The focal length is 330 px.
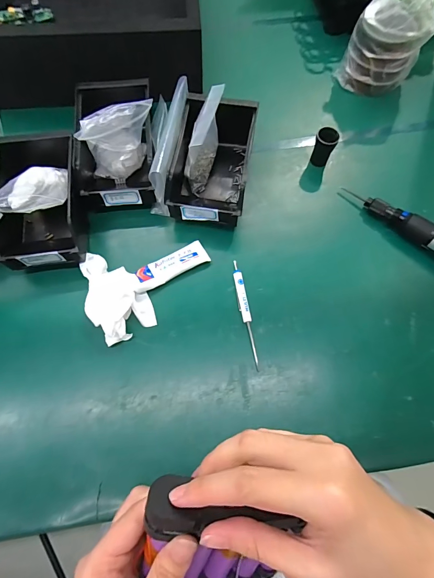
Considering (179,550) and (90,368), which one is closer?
(179,550)

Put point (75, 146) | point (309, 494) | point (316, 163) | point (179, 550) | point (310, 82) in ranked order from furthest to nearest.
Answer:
point (310, 82) → point (316, 163) → point (75, 146) → point (179, 550) → point (309, 494)

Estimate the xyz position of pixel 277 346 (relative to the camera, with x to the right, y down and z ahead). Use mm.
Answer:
(77, 74, 422)

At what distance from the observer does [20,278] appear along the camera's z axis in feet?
1.590

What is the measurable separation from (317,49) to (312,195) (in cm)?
32.7

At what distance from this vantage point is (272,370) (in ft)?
1.352

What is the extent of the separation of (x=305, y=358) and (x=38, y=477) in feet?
1.103

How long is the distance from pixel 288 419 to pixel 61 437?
0.266 metres

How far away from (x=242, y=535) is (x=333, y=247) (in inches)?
15.28

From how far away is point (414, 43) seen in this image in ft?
1.612

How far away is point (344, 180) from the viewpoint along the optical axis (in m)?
0.526

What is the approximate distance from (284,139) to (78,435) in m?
0.532

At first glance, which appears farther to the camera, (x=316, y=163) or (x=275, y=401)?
(x=316, y=163)

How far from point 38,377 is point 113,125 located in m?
0.333

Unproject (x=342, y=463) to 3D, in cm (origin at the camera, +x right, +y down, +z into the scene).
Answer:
(6.8, 9.5, 18.0)

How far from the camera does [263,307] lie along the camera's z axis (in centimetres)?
44.0

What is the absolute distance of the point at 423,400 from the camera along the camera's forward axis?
0.406 metres

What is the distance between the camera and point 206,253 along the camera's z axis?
465mm

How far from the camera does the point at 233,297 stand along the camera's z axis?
0.447m

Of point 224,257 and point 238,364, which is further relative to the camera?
point 224,257

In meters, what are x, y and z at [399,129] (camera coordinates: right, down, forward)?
(0.310, -0.272, 0.564)

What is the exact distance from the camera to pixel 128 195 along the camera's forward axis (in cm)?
46.6

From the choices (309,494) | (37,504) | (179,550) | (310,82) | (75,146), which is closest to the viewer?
(309,494)
